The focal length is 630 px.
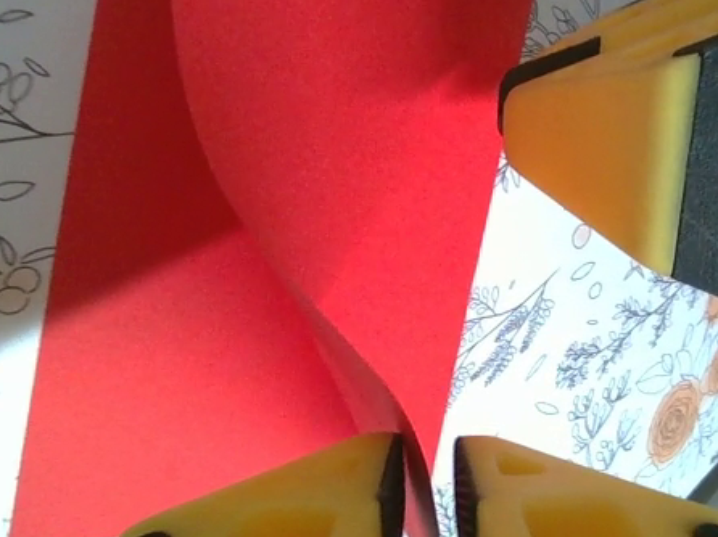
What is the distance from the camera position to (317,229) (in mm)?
139

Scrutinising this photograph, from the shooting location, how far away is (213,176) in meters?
0.124

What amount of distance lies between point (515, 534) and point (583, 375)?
0.162 meters

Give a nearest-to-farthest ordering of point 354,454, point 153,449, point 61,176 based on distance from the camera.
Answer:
point 354,454
point 61,176
point 153,449

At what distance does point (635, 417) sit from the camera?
239 millimetres

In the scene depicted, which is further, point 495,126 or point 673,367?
point 673,367

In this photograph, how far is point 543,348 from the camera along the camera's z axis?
19.6cm

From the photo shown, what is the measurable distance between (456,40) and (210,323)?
0.280 feet

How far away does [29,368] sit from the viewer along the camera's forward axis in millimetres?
117

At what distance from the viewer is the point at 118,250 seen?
0.119 meters

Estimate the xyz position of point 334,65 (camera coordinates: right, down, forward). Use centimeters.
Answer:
(-0.5, -4.3, 13.0)

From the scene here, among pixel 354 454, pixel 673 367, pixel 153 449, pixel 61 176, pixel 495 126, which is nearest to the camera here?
pixel 354 454

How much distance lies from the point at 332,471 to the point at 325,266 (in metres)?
0.069

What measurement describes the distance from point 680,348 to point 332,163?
18.3 centimetres

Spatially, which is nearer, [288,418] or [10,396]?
[10,396]

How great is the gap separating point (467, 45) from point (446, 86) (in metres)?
0.011

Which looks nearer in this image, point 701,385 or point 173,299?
point 173,299

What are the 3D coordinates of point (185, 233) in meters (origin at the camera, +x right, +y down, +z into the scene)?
(-0.033, -0.007, 0.124)

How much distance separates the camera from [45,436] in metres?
0.121

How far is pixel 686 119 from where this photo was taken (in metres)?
0.086

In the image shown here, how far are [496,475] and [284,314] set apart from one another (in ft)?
0.244

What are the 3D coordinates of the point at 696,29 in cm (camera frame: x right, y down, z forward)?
(5.5, -3.9, 9.5)

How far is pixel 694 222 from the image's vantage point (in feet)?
0.303
